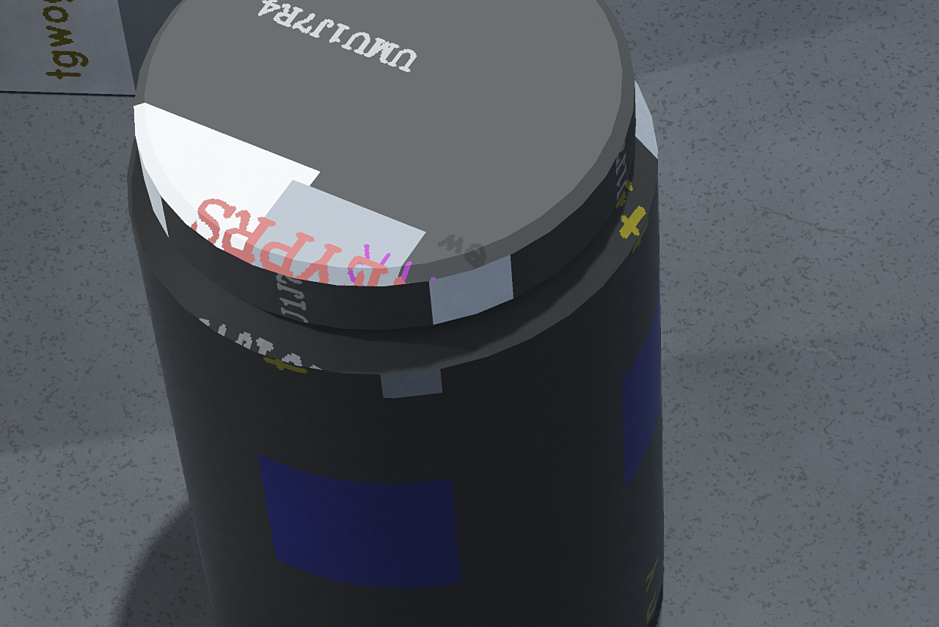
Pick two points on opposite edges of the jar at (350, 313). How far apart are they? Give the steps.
True span ≈ 8.8 cm
Opposite edges: (150, 313), (659, 313)
Span in the image = 659 − 150 = 509 px
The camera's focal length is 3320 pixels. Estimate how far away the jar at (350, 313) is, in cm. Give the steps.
Depth = focal length × true span / span in the image = 3320 × 8.8 / 509 = 57.4 cm
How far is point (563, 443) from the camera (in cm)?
56.1
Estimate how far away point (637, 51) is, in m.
0.740
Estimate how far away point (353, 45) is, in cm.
54.9
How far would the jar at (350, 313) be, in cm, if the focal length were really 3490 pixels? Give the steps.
Depth = focal length × true span / span in the image = 3490 × 8.8 / 509 = 60.3 cm
